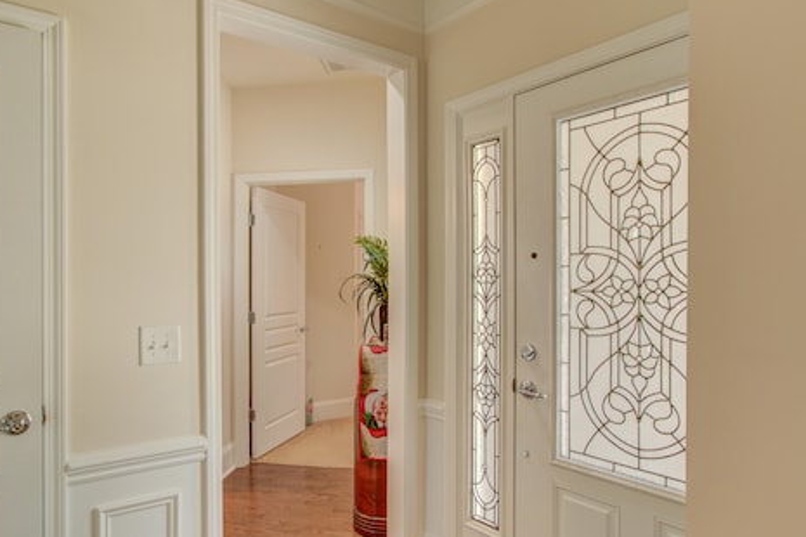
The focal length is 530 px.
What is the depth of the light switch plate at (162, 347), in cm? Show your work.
Edge pixels: (138, 345), (180, 345)
Actual span ≈ 14.6 cm
Span in the image = 180 − 138 = 42 px
Depth = focal length × actual span / span in the image = 530 × 14.6 / 42 = 184.2 cm
